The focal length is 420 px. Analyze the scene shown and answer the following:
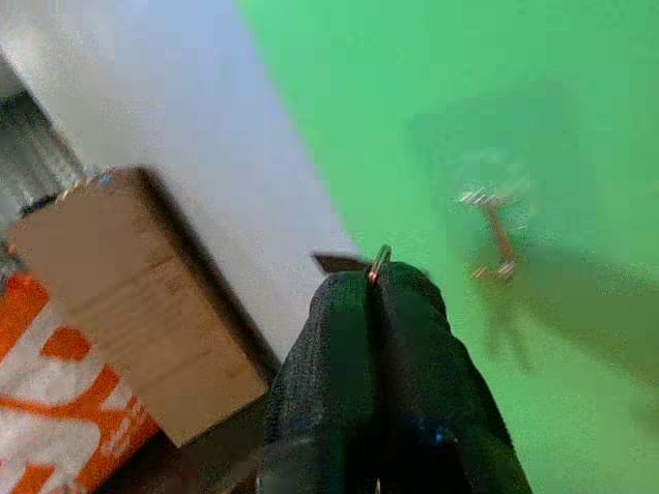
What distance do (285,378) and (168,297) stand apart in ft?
1.78

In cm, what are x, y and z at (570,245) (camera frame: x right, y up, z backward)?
(5.5, 0.0, -9.5)

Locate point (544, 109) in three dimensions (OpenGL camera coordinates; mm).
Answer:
(43, 27, -83)

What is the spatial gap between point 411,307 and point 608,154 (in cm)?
4.7

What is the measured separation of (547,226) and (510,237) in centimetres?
1.2

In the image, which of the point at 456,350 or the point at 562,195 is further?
the point at 562,195

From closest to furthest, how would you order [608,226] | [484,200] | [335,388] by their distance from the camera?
[335,388] < [608,226] < [484,200]

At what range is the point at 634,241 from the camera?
8.3cm

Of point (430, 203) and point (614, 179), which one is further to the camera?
point (430, 203)

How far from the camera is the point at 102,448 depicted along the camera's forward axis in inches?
24.62

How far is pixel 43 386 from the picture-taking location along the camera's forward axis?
596mm

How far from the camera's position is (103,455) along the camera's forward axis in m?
0.63

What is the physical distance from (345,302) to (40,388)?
0.69 metres

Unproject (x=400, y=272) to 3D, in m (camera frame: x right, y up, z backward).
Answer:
(0.016, -0.006, -0.092)

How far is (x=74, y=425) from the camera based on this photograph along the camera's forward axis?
0.61 metres

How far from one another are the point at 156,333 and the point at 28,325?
186 mm

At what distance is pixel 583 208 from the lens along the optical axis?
0.09 meters

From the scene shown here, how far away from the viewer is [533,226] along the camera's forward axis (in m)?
0.10

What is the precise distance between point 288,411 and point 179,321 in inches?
21.82

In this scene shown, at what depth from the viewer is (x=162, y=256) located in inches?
21.77

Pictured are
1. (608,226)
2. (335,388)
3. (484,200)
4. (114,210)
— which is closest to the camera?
(335,388)

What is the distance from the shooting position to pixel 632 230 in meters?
0.08

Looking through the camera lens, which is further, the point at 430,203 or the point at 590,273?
the point at 430,203
